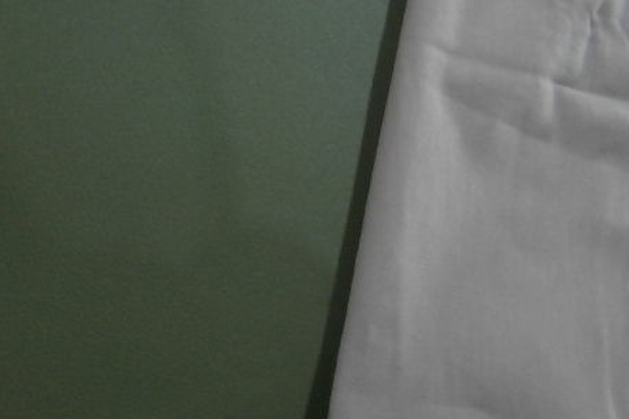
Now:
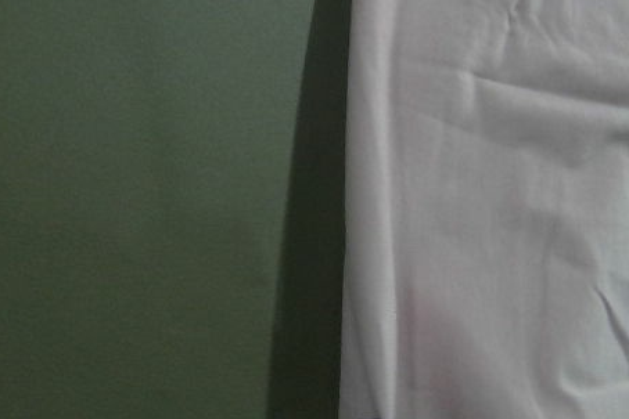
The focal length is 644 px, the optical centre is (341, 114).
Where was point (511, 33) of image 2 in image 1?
[593, 39]
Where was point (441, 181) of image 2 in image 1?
[519, 196]
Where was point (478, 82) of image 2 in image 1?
[558, 89]
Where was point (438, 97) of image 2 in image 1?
[515, 107]
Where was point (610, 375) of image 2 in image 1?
out of view
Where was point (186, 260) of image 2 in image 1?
[255, 279]
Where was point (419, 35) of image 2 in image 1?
[495, 41]
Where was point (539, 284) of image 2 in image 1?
[621, 306]
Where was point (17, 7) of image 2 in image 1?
[84, 12]
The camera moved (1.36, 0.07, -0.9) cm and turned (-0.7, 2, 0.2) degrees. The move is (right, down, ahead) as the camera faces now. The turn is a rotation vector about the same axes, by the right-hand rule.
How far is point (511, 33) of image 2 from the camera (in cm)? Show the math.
In image 1: (593, 39)
Lens distortion: small
Corrected for the turn = (593, 39) rotated by (0.7, -2, -0.2) degrees = (567, 31)
Disparity in x = 567 - 511 = 56 px
Pixels from centre = 567 - 341 = 226 px
Depth = (focal length × move right - pixels from centre × move ahead) / disparity = (644 × 1.36 - 226 × (-0.9)) / 56 = (875.84 - (-203.4)) / 56 = 1079.24 / 56 = 19.3 cm
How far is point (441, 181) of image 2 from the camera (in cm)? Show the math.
In image 1: (519, 196)
Lens distortion: small
Corrected for the turn = (519, 196) rotated by (0.7, -2, -0.2) degrees = (495, 187)
Disparity in x = 495 - 441 = 54 px
Pixels from centre = 495 - 341 = 154 px
Depth = (focal length × move right - pixels from centre × move ahead) / disparity = (644 × 1.36 - 154 × (-0.9)) / 54 = (875.84 - (-138.6)) / 54 = 1014.44 / 54 = 18.8 cm
